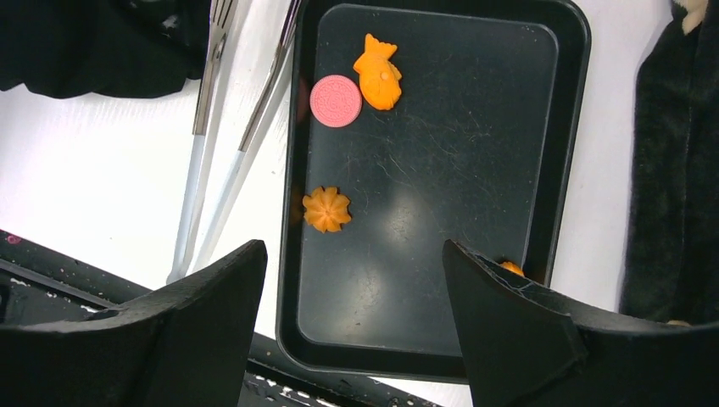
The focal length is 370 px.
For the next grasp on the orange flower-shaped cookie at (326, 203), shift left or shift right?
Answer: left
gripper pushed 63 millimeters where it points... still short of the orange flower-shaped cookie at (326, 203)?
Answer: Yes
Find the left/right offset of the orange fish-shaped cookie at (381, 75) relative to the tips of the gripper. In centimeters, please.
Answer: right 2.1
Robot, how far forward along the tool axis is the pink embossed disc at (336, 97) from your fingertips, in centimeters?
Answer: 19.3
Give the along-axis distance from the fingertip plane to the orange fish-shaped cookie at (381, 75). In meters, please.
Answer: 0.196
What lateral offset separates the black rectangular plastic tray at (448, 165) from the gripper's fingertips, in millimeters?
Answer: right 84
